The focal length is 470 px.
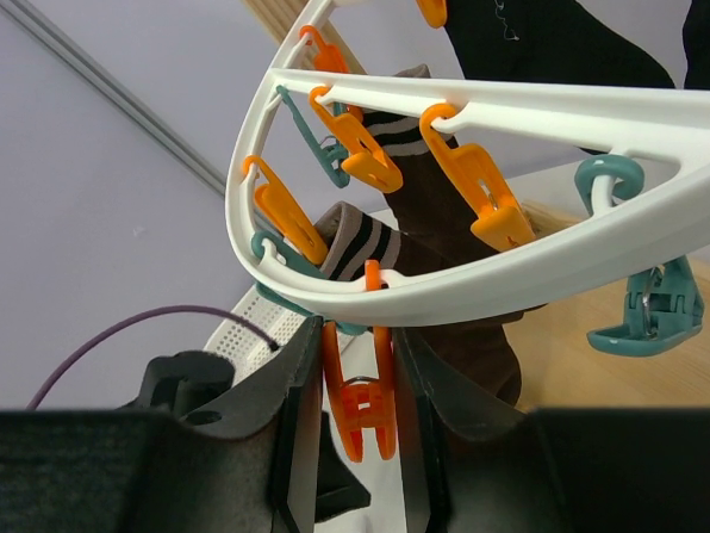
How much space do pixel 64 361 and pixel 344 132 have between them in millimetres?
722

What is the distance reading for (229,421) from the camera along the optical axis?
7.1 cm

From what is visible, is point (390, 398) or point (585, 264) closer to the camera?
point (585, 264)

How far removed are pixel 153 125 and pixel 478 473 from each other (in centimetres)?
99.1

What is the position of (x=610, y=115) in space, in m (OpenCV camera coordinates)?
(0.056, -0.033, 0.100)

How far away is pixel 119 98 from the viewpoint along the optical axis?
0.861m

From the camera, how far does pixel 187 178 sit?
0.974m

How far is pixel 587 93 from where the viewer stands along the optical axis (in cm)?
10.3

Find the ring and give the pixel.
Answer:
(515,277)

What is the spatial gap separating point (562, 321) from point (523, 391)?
3.91 inches

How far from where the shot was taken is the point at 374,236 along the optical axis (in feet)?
0.990

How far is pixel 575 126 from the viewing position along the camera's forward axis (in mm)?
107

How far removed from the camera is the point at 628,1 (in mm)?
503

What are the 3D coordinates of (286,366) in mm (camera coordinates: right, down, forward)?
(-15, 22, 103)

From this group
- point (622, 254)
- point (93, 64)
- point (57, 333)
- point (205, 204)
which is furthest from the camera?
point (205, 204)

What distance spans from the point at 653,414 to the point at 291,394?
65 mm

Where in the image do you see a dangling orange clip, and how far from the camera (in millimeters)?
(362, 414), 148 millimeters

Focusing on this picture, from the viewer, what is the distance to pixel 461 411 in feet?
0.250

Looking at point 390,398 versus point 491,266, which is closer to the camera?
point 491,266
